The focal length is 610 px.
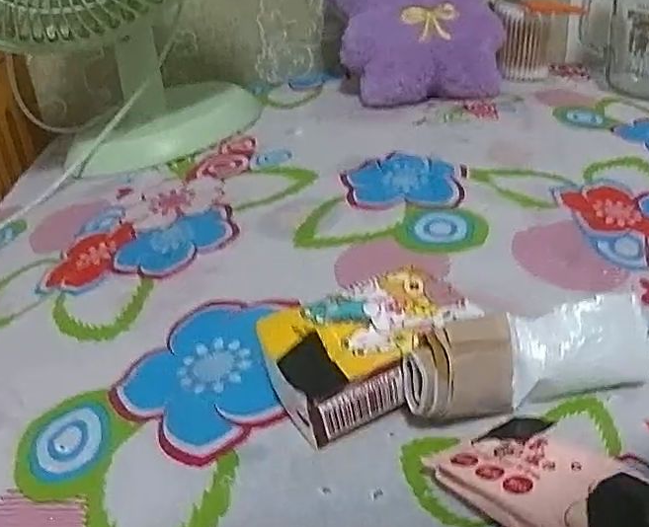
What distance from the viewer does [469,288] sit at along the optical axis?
26.6 centimetres

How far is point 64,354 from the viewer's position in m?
0.27

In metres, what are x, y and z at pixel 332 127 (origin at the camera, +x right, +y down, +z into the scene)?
(0.003, -0.106, 0.467)

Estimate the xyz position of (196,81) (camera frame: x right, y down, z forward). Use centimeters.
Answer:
(-13.8, -19.6, 61.4)

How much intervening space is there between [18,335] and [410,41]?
0.36 meters

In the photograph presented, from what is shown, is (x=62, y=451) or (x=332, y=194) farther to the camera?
(x=332, y=194)

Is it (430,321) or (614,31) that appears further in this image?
(614,31)

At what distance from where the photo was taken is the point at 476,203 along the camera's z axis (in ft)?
1.10

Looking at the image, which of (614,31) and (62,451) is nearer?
(62,451)

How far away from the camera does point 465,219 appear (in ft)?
1.05

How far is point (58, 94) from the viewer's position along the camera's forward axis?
601mm

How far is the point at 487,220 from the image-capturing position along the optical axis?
317 millimetres

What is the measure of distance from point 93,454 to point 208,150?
0.30m

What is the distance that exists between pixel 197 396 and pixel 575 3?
58.8 cm

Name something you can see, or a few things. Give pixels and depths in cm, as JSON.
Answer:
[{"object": "pink tissue pack", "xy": [520, 489], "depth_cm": 15.4}, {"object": "white bag", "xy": [529, 361], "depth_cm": 19.5}, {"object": "purple plush toy", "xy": [415, 11], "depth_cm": 47.2}, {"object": "yellow-black box", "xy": [331, 356], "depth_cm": 20.4}]

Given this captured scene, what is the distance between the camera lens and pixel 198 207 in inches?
14.90

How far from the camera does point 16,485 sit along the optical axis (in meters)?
0.21

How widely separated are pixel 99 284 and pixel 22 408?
9.1 centimetres
